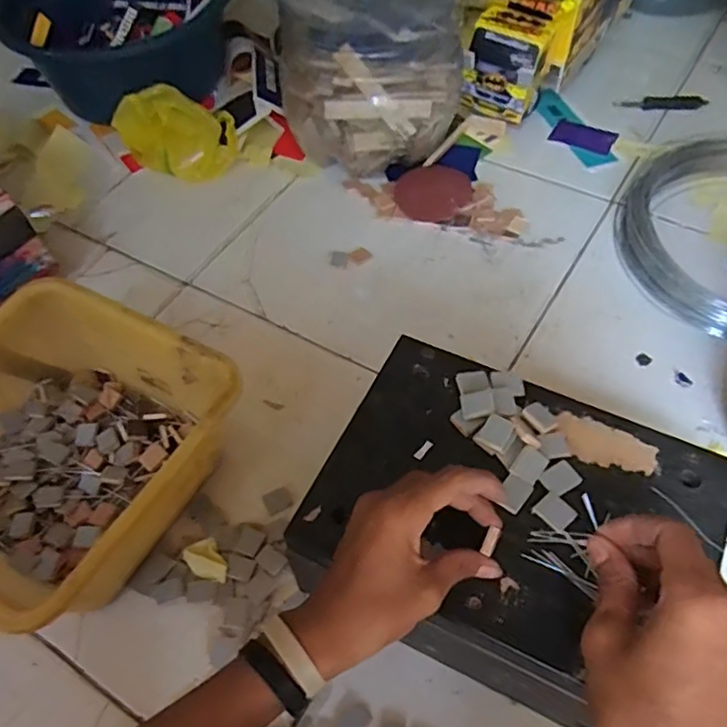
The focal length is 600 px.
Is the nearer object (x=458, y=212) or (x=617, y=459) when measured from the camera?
(x=617, y=459)

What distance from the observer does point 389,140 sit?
775 mm

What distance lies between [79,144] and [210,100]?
21.6 cm

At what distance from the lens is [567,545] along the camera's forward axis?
409 millimetres

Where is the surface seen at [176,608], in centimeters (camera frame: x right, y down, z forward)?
(-16.2, 21.2, 49.8)

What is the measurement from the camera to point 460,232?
776mm

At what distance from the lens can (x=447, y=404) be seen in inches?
18.81

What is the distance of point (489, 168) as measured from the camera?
858mm

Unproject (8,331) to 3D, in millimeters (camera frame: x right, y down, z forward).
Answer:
(-342, -30, 571)

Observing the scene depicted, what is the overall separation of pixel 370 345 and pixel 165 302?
0.25 metres

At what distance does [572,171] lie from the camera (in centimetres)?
85.8

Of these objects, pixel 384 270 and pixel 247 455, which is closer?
pixel 247 455

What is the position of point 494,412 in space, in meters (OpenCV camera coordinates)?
(0.098, 0.038, 0.453)

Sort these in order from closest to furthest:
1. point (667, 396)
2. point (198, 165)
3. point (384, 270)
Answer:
point (667, 396), point (384, 270), point (198, 165)

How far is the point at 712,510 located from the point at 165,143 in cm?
76.4

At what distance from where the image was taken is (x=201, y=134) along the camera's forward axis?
842mm

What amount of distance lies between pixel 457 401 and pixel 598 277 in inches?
14.06

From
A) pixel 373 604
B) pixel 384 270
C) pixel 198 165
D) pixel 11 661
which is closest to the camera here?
pixel 373 604

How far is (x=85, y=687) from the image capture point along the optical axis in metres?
0.48

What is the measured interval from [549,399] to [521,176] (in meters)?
0.47

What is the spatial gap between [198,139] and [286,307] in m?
0.30

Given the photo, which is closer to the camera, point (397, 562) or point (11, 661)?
point (397, 562)

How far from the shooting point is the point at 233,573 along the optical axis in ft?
1.71
